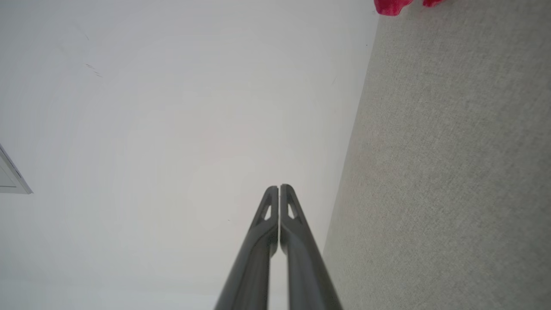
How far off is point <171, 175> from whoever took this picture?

0.574m

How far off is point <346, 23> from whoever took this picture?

0.485m

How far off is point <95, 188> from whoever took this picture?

0.574m

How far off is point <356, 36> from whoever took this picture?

0.497m

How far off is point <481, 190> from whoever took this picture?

0.141m

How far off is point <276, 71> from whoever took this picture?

0.496m

